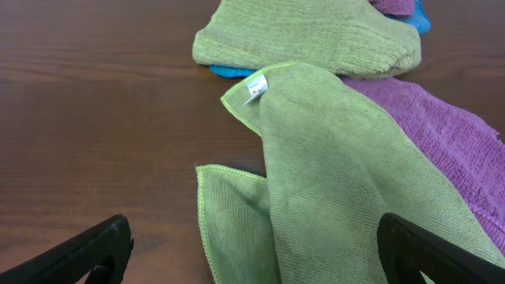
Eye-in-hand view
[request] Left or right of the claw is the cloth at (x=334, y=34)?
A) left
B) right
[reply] B
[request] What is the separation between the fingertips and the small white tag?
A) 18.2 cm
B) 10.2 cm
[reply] A
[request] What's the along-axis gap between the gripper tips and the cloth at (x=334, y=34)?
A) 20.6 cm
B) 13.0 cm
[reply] A
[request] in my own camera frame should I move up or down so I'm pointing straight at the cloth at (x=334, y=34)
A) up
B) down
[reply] A
